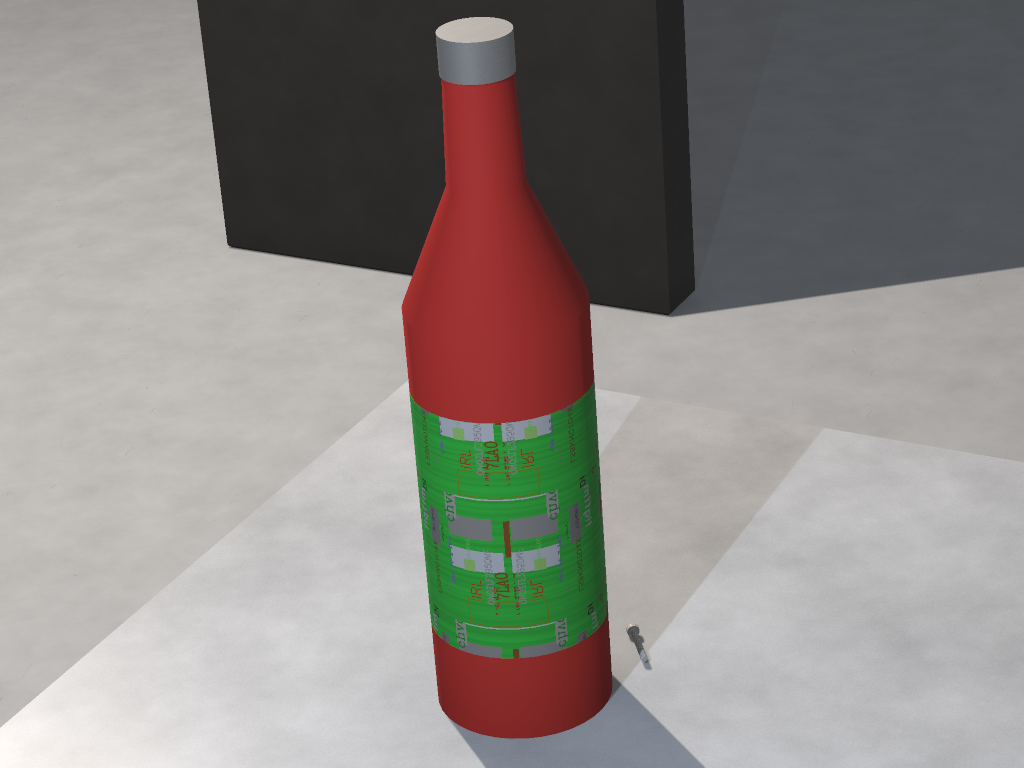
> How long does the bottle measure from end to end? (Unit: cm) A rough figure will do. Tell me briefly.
I'd say 31 centimeters.
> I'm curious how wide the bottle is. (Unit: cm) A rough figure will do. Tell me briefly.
7 centimeters
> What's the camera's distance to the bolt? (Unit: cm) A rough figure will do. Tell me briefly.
Looks like 119 centimeters.
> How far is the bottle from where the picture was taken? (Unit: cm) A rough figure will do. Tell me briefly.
Roughly 106 centimeters.
